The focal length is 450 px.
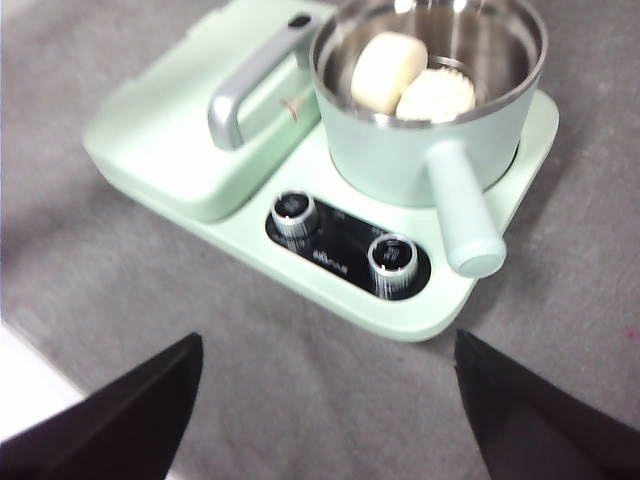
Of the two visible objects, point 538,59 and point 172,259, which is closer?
point 538,59

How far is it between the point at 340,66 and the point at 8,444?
1.025 feet

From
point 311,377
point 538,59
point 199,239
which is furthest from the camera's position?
point 199,239

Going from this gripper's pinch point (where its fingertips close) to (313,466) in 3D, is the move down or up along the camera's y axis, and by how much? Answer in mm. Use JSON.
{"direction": "down", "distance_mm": 123}

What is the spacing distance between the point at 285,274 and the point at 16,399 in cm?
24.3

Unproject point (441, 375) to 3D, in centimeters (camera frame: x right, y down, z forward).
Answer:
(8.1, 9.8, 32.2)

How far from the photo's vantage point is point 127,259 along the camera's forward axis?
0.42 m

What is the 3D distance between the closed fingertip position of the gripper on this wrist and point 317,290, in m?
0.19

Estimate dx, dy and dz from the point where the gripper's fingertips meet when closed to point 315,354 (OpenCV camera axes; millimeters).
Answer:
(-11, 59, 222)

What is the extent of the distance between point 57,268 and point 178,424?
1.278 ft

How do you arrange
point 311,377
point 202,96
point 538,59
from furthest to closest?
point 202,96, point 311,377, point 538,59

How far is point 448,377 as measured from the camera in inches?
12.65

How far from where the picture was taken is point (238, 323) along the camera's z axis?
36.9 centimetres

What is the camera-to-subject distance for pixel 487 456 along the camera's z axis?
4.07 inches

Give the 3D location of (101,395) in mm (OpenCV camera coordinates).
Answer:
(-44, 31, 89)

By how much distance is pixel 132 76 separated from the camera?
1.922 feet

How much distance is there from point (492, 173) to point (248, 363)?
0.23 metres

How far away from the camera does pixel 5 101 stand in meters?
0.59

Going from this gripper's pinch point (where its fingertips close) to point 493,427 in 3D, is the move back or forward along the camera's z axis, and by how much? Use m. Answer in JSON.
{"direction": "back", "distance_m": 0.025}

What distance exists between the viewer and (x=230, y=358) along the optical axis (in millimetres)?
354

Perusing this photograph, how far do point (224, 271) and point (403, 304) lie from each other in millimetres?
174

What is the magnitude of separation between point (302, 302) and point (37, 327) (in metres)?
0.23

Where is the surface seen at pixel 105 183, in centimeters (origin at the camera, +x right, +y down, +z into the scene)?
(-23.6, -5.9, 48.1)

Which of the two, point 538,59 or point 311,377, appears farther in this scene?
point 311,377

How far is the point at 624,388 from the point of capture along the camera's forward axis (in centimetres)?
30.0

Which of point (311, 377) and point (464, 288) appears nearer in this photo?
point (464, 288)

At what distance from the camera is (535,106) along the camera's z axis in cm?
37.6
